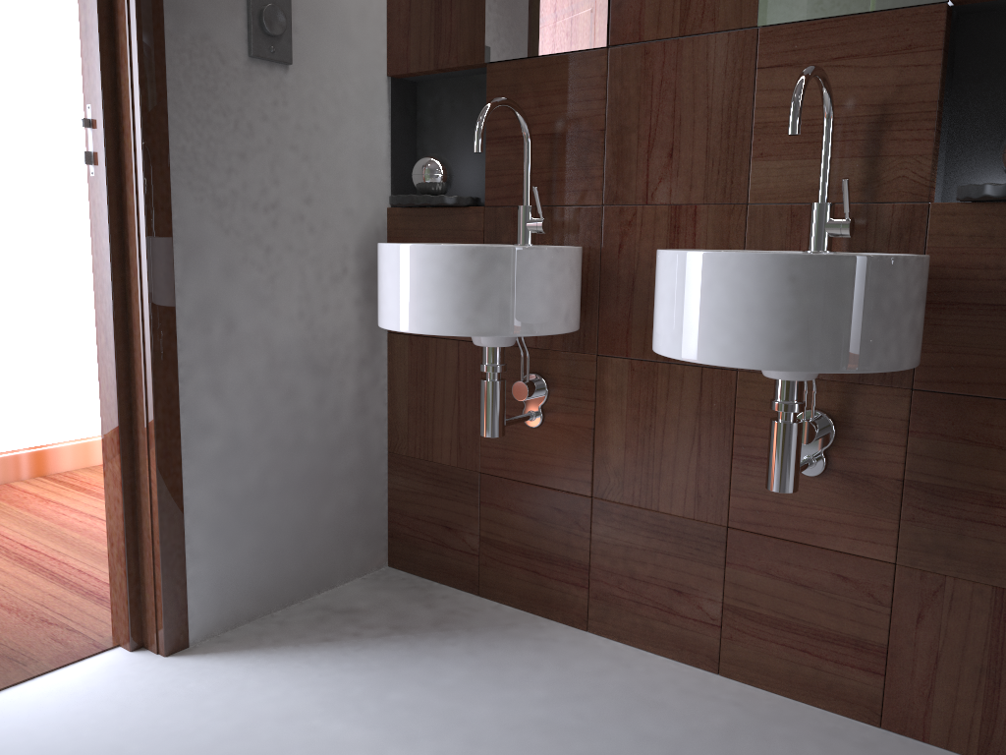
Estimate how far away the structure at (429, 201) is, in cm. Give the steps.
Endpoints: (389, 200), (480, 200)
Physical size ≈ 22.1 cm
Size in pixels = 480 - 389 = 91 px
Focal length ≈ 870 px
Distance from the camera = focal length * physical size / size in pixels = 870 * 22.1 / 91 = 211.3 cm
